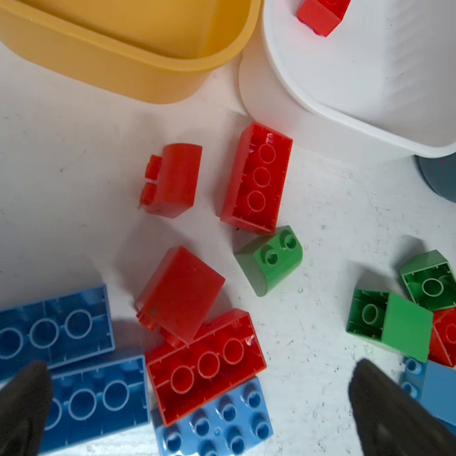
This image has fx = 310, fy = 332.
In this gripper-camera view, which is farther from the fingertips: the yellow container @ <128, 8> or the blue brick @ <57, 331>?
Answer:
yellow container
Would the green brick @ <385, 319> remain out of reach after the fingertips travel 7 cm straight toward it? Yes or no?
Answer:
Yes
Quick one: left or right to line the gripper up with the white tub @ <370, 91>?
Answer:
right
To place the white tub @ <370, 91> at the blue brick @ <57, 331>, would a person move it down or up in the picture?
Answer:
down
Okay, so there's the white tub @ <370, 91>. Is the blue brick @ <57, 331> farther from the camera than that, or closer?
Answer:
closer
